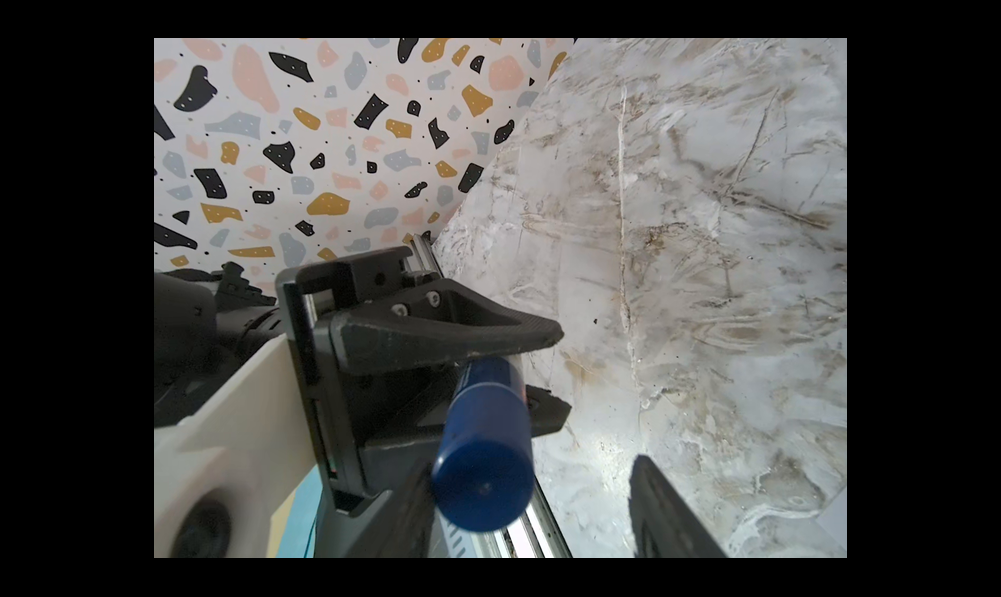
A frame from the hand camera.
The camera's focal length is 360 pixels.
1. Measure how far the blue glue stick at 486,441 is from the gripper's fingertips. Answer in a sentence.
That's about 1.8 cm.
